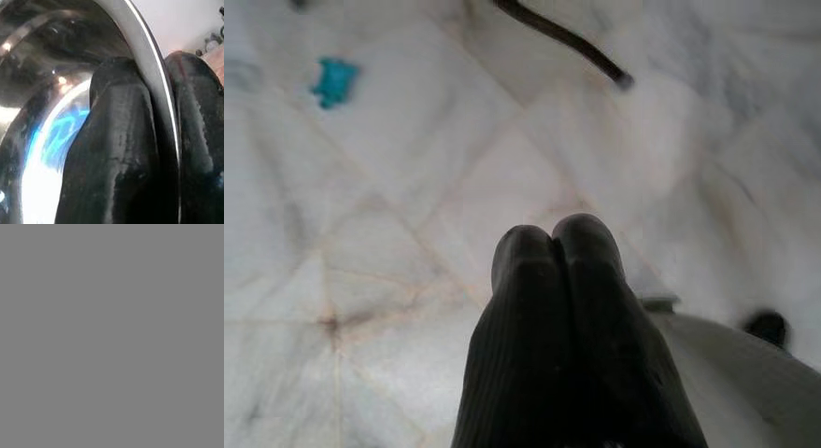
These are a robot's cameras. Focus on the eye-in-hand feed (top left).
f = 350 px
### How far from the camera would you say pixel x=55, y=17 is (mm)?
Estimated at 138 mm.

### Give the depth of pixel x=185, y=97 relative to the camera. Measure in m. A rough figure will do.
0.07 m.

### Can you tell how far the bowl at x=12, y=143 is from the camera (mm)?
Estimated at 178 mm.

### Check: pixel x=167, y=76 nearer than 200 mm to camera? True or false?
True.

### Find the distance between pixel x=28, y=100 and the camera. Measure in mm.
Depth: 173 mm.

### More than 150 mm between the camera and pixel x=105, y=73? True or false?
False.

